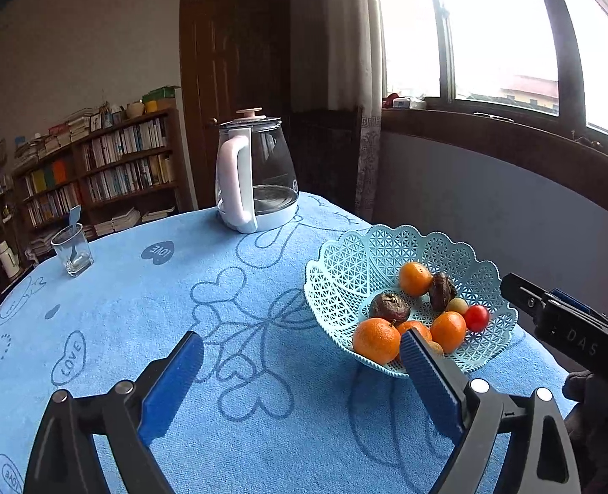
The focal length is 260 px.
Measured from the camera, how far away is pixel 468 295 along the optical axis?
25.4 cm

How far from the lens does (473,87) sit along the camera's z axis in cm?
69.7

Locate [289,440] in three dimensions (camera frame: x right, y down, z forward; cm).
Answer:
(-1.0, 14.2, 15.2)

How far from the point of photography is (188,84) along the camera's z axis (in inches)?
59.38

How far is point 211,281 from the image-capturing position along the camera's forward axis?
1.041ft

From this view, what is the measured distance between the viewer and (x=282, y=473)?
0.421 feet

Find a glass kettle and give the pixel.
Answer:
[256,179]

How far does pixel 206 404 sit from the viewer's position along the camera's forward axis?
0.579 ft

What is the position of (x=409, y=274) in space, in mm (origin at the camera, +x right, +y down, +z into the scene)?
(118, 30, 275)

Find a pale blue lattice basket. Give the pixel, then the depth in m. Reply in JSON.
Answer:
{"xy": [346, 268], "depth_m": 0.301}

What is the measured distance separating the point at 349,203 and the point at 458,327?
1.121 metres

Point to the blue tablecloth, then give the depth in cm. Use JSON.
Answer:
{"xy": [143, 311], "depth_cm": 27.0}

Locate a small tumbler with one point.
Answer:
(72, 251)

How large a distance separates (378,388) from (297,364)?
7.5 cm

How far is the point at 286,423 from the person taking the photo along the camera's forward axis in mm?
165

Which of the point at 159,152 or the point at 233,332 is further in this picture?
the point at 159,152

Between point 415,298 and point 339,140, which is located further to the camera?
point 339,140

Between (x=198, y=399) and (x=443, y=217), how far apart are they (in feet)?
3.013

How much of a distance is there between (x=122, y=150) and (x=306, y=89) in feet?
4.376

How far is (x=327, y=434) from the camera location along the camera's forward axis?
15.6 cm

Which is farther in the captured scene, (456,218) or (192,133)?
(192,133)
